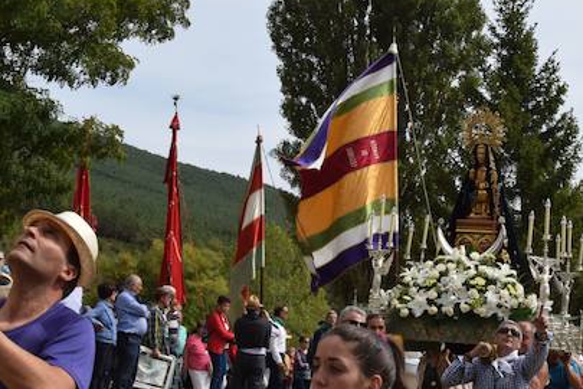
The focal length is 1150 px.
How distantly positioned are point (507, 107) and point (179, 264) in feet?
79.5

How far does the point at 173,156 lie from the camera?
2272 cm

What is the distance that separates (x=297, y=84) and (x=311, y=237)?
72.7 feet

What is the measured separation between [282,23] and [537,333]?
2819 centimetres

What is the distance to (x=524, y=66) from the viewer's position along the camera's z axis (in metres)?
46.6

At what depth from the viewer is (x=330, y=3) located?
119 ft

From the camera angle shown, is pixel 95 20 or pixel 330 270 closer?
pixel 330 270

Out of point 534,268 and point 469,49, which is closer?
point 534,268

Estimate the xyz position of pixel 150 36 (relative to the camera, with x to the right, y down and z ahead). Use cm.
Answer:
(-265, -296, 2179)

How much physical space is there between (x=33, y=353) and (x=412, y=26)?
109ft

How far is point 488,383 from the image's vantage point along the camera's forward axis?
9566 millimetres

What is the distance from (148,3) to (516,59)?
2820 cm

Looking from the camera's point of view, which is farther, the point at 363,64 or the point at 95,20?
the point at 363,64

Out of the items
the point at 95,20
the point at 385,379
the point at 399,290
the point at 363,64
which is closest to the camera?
the point at 385,379

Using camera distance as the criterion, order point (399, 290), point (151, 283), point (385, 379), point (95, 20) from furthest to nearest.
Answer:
point (151, 283), point (95, 20), point (399, 290), point (385, 379)

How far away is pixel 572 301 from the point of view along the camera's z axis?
43102 millimetres

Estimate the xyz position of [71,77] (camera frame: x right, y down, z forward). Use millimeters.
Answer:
(-3999, -2130, 21039)

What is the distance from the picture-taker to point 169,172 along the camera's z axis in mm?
22625

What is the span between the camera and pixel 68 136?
68.7 feet

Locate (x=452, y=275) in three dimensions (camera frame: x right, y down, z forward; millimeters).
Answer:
(1874, 945, 13385)

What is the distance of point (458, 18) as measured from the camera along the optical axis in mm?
35875

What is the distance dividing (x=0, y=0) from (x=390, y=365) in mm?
16382

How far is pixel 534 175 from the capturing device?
147 feet
